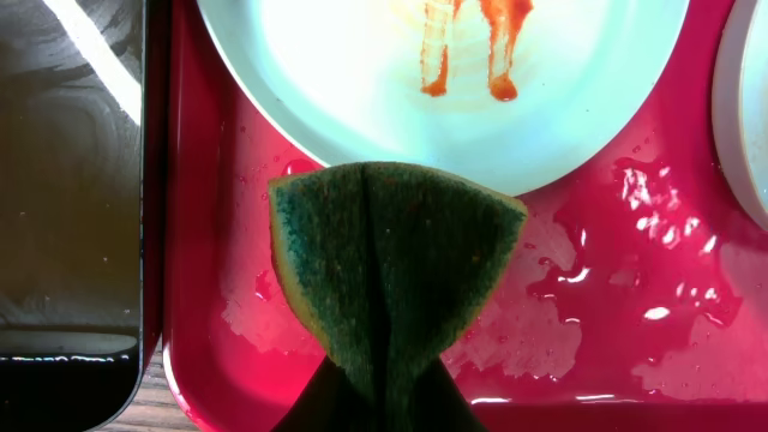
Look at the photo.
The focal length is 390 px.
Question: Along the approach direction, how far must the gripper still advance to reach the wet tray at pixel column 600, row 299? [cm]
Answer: About 7.5 cm

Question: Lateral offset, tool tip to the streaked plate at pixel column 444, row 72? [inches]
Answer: Right by 1.0 in

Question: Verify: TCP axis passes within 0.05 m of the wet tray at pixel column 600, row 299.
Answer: No

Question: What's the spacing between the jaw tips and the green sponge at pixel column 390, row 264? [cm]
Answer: About 3.6 cm

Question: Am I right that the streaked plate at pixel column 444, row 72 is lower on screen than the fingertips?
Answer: No

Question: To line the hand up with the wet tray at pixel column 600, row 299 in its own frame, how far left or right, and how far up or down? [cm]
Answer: Right by 10.2 cm, down by 4.2 cm

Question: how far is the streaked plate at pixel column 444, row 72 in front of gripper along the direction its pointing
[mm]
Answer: About 96 mm

